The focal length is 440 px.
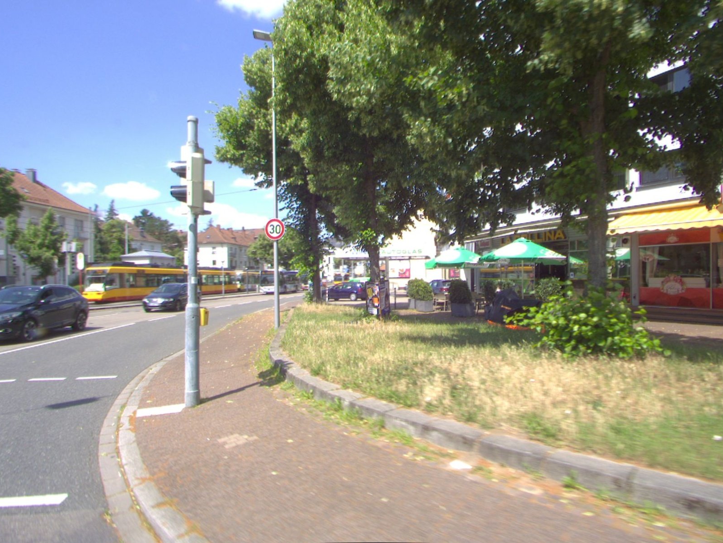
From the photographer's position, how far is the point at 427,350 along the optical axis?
7.32 metres

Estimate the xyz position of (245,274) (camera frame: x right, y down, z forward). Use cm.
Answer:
(-1739, 49, 6712)

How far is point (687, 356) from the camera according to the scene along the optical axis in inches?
237

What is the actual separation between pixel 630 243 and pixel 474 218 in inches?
448

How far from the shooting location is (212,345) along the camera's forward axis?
1009cm

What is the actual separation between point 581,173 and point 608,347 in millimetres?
2469

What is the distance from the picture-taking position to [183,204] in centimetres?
552

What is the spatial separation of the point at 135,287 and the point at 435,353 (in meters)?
39.1

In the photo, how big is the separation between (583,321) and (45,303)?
13913 mm

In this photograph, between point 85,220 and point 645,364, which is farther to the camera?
point 85,220

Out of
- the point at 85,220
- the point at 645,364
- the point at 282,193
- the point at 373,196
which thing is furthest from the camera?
the point at 85,220

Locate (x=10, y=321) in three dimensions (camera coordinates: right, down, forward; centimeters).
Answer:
(-903, 124, 1164)

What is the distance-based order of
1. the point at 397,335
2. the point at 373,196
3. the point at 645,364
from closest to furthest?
1. the point at 645,364
2. the point at 397,335
3. the point at 373,196

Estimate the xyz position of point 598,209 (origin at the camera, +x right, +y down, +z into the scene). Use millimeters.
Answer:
(3399, -848, 6285)

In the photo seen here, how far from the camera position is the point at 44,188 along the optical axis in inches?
2172

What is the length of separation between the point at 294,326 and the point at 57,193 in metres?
58.6

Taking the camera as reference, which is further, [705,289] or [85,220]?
[85,220]

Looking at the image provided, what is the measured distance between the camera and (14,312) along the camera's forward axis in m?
11.7

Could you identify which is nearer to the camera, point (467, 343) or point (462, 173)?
point (462, 173)

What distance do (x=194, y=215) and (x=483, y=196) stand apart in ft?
16.9

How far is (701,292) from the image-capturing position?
14.2 meters

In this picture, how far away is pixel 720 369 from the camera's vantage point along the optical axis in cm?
538

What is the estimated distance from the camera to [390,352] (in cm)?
673
